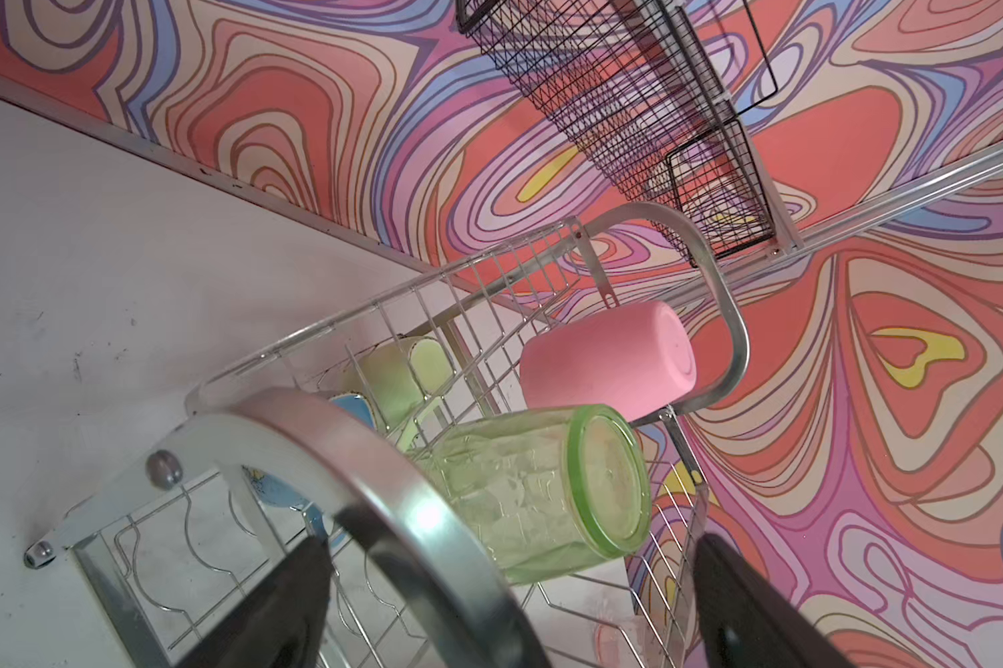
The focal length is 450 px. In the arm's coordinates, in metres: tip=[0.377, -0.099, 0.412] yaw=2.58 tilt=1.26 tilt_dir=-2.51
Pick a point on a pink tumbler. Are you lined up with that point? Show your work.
Pink tumbler: pixel (617, 360)
Where the gripper would land if lowered vertically: (491, 570)
Gap right in the image ≈ 0.151 m
Gap up in the image ≈ 0.124 m
Image right, in the arm's axes = (cos(yaw), sin(yaw)) = (cos(2.58), sin(2.58)) = (-0.846, 0.533)
Image up, in the arm's axes = (-sin(yaw), cos(yaw)) = (-0.533, -0.846)
Move = gap right * image right + gap up * image up = 0.151 * (-0.846, 0.533) + 0.124 * (-0.533, -0.846) = (-0.194, -0.024) m
New position = tip + move = (0.377, -0.099) + (-0.194, -0.024) = (0.183, -0.123) m
Length of the move = sqrt((-0.194)^2 + (-0.024)^2) = 0.195 m
Lined up (within 0.02 m)? 0.195 >= 0.02, so no
